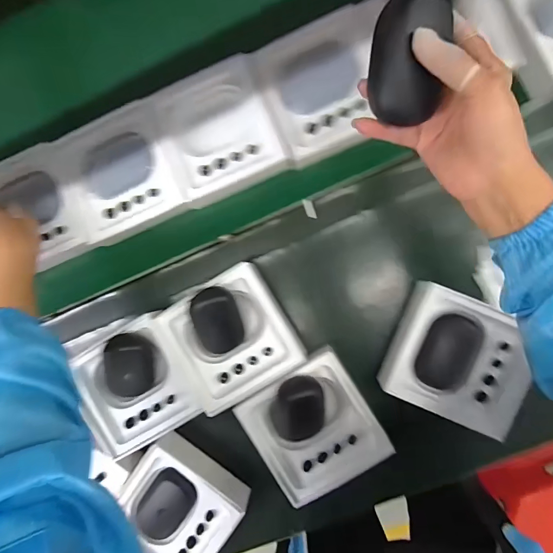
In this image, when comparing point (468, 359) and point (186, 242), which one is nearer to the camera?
point (468, 359)

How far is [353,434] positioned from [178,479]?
0.718 ft

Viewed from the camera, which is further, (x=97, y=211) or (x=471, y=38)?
(x=97, y=211)

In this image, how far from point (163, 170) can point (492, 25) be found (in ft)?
1.334

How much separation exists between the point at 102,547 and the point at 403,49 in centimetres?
42.5

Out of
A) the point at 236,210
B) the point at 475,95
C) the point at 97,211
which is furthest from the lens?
the point at 236,210

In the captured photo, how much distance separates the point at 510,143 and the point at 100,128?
0.446 m

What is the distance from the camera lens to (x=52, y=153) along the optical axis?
46.2 centimetres

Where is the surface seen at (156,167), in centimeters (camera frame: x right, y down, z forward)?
(-14.7, -13.3, 44.7)

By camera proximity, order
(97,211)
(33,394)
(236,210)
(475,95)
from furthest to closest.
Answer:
1. (236,210)
2. (97,211)
3. (33,394)
4. (475,95)

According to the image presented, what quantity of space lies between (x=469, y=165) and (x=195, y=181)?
11.60 inches

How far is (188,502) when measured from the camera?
447 mm

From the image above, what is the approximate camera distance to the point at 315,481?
0.425 m

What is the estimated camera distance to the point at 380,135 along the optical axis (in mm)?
303

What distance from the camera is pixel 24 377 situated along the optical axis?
306mm

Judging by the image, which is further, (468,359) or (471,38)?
(468,359)

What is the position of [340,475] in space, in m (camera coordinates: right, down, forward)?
(0.074, 0.230, 0.422)

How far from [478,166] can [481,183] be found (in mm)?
13

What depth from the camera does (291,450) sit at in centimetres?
43.7

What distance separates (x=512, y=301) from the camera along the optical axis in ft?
0.922

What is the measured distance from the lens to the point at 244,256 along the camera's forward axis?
1.615 ft

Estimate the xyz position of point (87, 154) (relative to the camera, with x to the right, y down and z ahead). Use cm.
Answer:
(-23.8, -15.3, 45.7)

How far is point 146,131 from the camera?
1.467 ft
